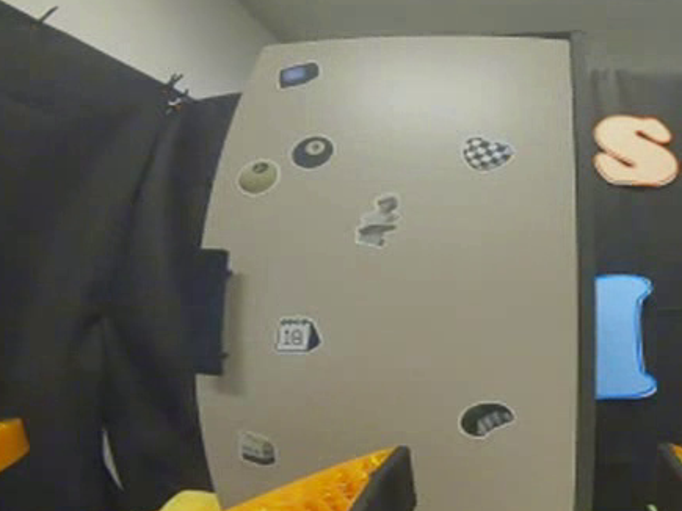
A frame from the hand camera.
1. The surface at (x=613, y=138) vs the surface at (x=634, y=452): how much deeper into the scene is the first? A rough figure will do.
178 millimeters
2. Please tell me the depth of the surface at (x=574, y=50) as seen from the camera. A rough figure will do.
451 millimeters
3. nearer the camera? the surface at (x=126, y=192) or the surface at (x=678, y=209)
the surface at (x=678, y=209)
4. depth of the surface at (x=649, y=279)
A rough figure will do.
847 millimeters
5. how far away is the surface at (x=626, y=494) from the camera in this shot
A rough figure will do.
777 millimeters
